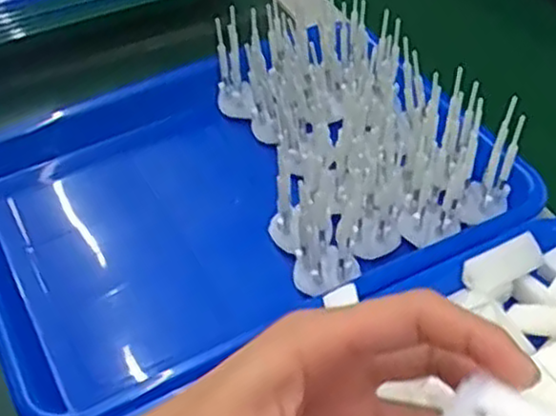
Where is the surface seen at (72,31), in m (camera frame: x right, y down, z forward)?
(-0.172, -0.148, 0.633)

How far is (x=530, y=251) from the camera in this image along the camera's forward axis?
0.417 meters

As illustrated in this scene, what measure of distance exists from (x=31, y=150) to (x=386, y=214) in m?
0.256

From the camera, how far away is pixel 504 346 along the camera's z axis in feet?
0.761

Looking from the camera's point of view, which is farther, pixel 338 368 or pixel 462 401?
pixel 338 368

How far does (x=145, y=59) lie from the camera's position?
65.8 cm

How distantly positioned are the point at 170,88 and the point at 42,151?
0.103 metres

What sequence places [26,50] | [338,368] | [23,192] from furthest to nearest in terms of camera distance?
[26,50] > [23,192] > [338,368]

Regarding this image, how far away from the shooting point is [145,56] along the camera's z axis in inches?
25.83

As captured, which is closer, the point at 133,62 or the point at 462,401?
the point at 462,401

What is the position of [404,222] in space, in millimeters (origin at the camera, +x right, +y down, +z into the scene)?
(80, 9, 462)

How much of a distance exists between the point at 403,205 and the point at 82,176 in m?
0.241

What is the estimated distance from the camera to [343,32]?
0.560 m

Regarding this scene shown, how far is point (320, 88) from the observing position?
53.6 centimetres

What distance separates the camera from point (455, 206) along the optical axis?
0.451 metres

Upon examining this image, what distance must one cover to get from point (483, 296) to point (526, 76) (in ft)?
1.548

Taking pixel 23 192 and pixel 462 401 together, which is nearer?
pixel 462 401

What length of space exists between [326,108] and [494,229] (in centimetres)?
15.5

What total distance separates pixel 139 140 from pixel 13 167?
91mm

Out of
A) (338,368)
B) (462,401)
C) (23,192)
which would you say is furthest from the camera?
(23,192)

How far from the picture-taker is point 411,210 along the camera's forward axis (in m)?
0.454

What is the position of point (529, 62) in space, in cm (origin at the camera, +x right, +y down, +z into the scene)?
(28.0, -16.1, 82.5)

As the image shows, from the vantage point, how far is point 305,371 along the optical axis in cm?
25.2
